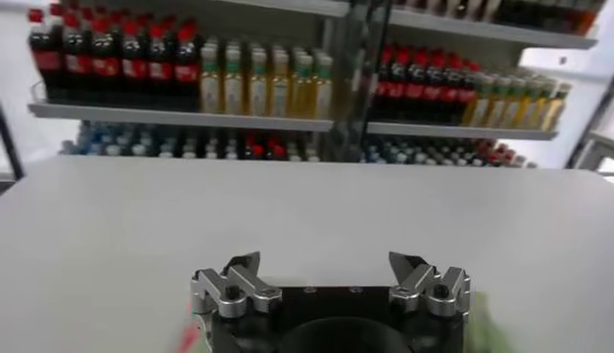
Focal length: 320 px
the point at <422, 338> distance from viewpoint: 6.0 in
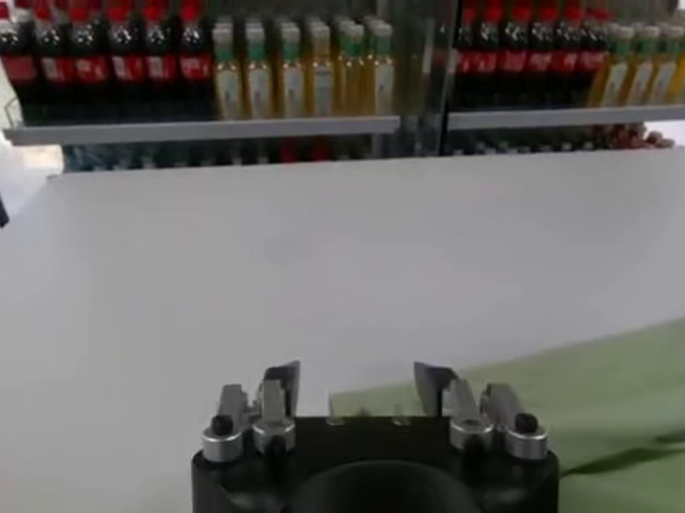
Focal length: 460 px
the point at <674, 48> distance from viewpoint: 44.6 in
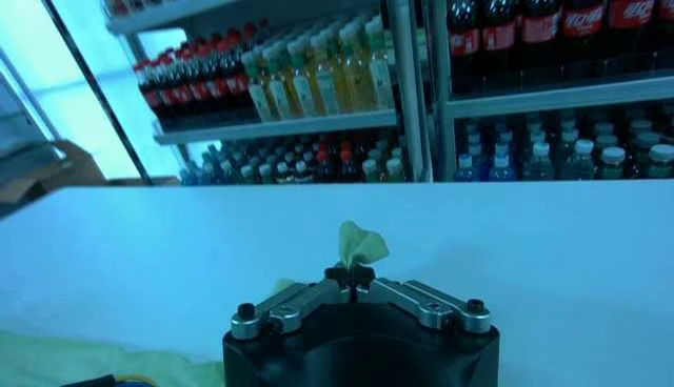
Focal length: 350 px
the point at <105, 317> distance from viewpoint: 19.3 in
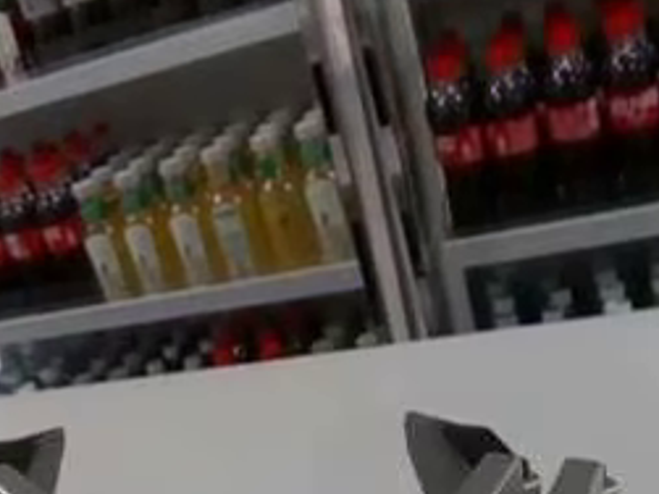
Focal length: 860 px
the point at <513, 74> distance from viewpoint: 42.7 in
